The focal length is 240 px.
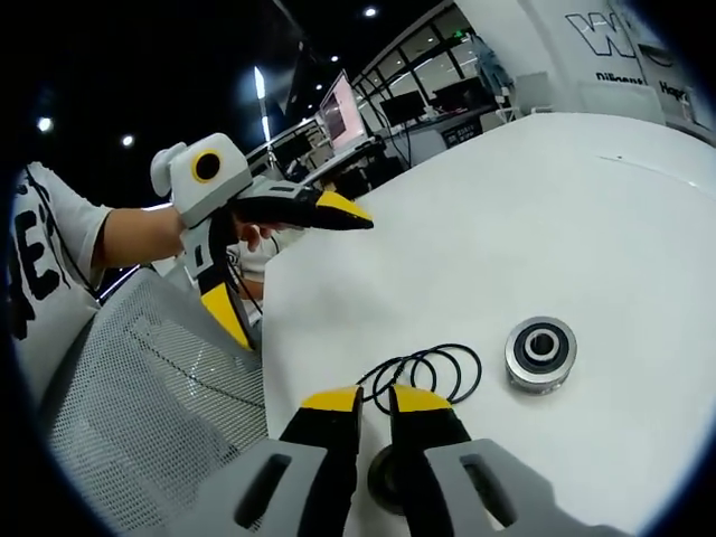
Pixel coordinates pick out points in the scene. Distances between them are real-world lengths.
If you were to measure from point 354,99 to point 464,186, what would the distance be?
17.40 inches

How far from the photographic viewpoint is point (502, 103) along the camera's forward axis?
1.450 meters

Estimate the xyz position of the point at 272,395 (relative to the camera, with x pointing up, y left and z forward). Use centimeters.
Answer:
(-10.9, 8.6, 18.3)

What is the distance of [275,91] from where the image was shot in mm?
668

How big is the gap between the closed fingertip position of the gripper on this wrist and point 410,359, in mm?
38

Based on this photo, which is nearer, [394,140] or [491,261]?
[491,261]

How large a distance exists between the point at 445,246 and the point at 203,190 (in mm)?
238

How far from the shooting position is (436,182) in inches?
16.07

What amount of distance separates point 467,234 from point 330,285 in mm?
171

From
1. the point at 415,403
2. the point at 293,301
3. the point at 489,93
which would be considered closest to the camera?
the point at 415,403

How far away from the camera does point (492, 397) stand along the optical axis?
0.341 ft

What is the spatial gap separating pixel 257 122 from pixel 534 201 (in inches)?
182.21

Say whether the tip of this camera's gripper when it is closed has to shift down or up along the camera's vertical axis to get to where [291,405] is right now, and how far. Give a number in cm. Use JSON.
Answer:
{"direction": "down", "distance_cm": 4.4}

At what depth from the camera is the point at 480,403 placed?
10.5 centimetres

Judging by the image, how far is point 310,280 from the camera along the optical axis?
0.333 m

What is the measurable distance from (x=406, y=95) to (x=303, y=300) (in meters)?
2.561

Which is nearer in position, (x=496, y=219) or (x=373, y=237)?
(x=496, y=219)

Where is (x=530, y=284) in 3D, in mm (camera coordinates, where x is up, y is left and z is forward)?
(-7, -120, 145)

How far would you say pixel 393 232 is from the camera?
0.326 m

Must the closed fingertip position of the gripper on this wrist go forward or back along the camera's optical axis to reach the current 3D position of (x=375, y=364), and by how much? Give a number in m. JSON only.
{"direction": "forward", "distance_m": 0.039}

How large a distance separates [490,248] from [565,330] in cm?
12.2

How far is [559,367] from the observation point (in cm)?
8.2

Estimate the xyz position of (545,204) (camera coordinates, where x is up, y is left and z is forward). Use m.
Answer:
(0.080, -0.200, 0.203)

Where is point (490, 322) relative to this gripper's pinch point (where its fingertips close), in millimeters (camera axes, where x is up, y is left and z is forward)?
(30, -79, 17)

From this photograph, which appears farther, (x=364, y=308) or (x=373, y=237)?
(x=373, y=237)

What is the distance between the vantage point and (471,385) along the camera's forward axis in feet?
0.382

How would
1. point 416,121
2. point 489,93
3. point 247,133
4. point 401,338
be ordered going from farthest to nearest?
point 247,133 → point 416,121 → point 489,93 → point 401,338
